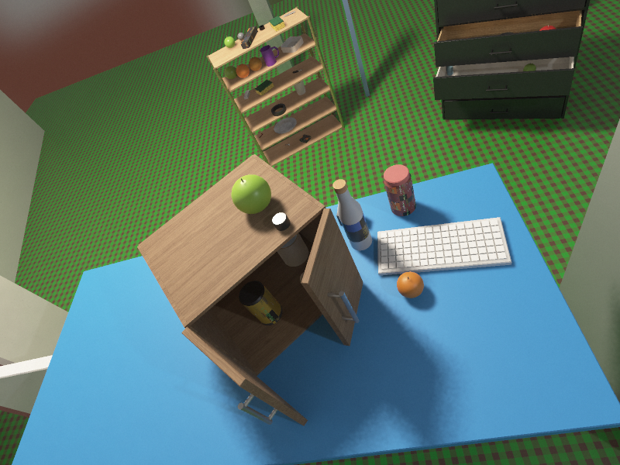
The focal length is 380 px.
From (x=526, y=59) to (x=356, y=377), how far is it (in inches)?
72.84

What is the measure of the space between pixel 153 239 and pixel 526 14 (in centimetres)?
201.9

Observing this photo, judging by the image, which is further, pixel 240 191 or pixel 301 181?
pixel 301 181

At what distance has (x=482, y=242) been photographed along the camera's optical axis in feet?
2.988

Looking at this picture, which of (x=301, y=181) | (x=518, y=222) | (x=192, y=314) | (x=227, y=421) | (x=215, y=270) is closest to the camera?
(x=192, y=314)

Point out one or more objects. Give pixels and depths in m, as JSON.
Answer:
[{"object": "cylinder", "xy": [280, 222], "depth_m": 0.735}, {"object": "keyboard", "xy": [442, 247], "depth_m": 0.939}, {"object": "bottle", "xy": [352, 218], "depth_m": 0.923}, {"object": "can", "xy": [260, 303], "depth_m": 0.891}]

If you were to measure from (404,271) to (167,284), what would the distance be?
0.544 metres

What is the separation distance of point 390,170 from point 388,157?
5.186 ft

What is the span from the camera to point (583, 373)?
0.709m

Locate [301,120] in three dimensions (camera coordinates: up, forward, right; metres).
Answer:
(0.802, 2.752, -0.058)

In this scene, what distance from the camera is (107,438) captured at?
94.4 centimetres

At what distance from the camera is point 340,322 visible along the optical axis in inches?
32.15

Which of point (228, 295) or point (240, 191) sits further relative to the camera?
point (228, 295)

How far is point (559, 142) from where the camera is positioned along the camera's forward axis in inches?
83.99

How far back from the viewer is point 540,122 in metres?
2.261

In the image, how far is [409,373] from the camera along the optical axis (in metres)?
0.806

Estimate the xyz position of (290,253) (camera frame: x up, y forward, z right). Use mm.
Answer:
(-54, 1008, -52)

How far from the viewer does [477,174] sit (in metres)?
1.052
